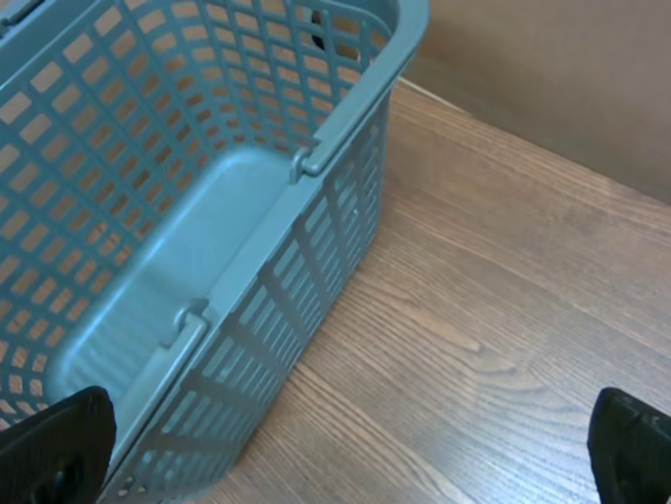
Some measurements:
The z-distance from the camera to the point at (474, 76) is 58 cm.
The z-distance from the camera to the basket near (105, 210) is 47 cm.
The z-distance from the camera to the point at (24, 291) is 42 cm.
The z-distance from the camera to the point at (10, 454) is 7 cm.
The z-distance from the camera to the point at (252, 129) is 55 cm.
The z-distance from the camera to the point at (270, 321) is 32 cm.
